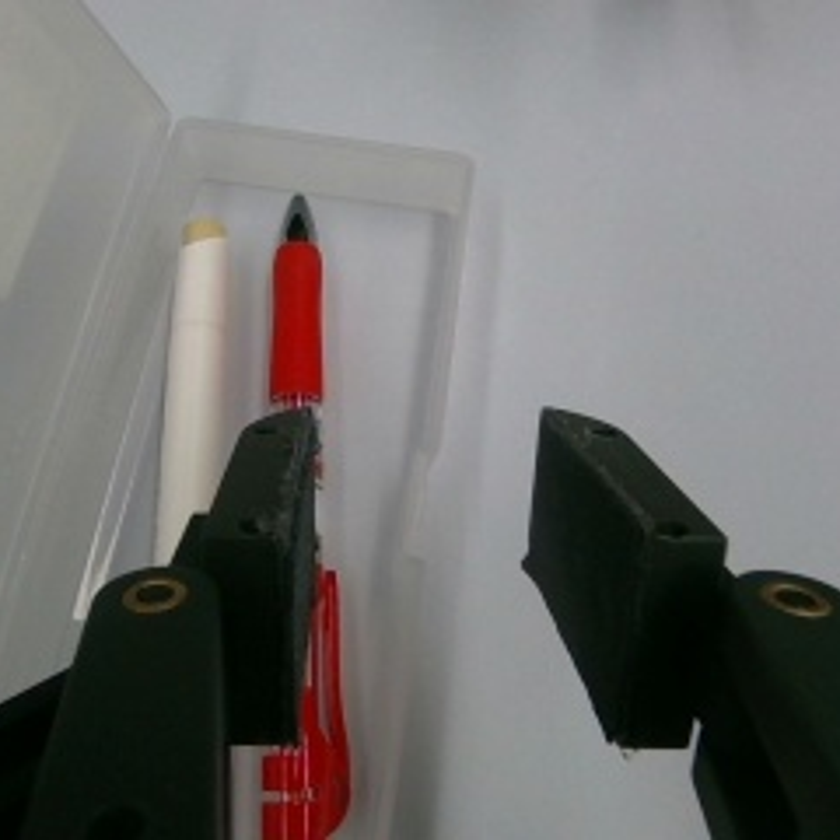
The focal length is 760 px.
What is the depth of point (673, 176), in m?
0.20
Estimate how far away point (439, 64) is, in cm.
21.3
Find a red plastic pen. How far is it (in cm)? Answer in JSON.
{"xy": [295, 323], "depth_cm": 16.9}
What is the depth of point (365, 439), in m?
0.17
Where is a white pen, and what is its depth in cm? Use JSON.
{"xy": [194, 376], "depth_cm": 17.1}
